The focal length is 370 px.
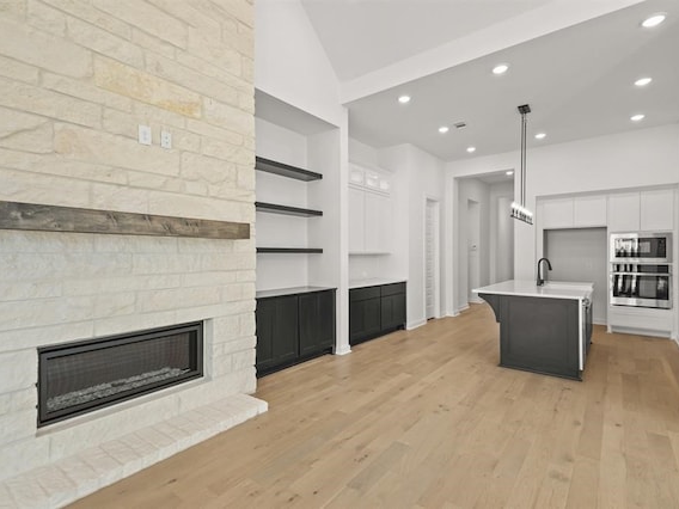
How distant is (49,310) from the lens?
6.87 feet

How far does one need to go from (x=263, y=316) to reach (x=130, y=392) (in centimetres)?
142

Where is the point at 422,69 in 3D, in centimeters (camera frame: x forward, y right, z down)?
(393, 89, -199)

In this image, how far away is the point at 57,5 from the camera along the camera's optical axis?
2.11 metres

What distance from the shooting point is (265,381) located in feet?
11.8

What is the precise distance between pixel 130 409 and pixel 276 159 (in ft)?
10.3

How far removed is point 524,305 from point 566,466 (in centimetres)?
200

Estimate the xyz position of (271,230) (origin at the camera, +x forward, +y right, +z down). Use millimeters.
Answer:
(4525, -833, -303)

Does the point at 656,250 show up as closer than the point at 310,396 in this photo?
No

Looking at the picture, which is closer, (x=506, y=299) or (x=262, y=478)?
(x=262, y=478)

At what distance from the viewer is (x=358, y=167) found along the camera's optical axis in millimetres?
5486

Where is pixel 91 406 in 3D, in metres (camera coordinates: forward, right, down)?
(2.33, -1.58, 0.97)

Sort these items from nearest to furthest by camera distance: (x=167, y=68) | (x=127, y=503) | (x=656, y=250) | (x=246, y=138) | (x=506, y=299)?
(x=127, y=503)
(x=167, y=68)
(x=246, y=138)
(x=506, y=299)
(x=656, y=250)

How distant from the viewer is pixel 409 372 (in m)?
3.86

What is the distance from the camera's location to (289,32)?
3.97 m

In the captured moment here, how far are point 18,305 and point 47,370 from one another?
1.46 ft

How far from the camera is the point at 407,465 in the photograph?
85.4 inches

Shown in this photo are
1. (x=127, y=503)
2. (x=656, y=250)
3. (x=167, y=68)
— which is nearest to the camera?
(x=127, y=503)

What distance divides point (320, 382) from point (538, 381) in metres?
2.13

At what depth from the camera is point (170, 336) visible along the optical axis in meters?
2.77

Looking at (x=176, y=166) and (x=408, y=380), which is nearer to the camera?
(x=176, y=166)

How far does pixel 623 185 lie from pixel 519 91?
2717mm

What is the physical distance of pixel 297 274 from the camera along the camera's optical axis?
15.9 ft
